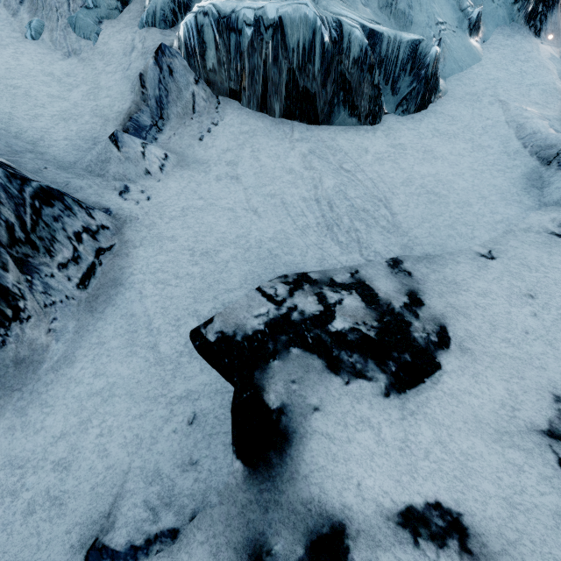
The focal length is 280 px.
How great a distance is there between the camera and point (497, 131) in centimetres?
538

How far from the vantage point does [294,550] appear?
2129mm

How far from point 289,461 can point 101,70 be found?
6.43 meters

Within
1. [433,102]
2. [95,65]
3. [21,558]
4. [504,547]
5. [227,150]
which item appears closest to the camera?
[504,547]

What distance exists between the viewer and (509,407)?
262 cm

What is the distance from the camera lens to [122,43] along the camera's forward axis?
490 cm

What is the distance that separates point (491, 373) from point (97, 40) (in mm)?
7765

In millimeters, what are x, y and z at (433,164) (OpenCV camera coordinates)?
(2622, -1991, 4809)

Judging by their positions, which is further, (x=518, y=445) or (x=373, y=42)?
(x=373, y=42)

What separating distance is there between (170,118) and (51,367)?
4.00 metres

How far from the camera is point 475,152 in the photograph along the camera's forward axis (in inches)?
199

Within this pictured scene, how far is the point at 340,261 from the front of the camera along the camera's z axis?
382 cm

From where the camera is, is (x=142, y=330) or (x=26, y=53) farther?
(x=26, y=53)

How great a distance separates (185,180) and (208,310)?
7.04ft

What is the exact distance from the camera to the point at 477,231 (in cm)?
420

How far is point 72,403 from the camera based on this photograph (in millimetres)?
2842

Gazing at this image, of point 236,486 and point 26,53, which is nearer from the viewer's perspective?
point 236,486

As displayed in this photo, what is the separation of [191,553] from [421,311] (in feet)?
10.5

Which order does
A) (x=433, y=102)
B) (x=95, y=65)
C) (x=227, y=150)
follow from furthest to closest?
(x=433, y=102), (x=95, y=65), (x=227, y=150)

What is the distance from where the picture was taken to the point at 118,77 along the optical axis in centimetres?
466

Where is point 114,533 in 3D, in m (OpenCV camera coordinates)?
(-1.37, 2.08, 2.31)

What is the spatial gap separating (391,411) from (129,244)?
11.4 ft

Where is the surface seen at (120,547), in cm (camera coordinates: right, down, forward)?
(-129, 214, 225)
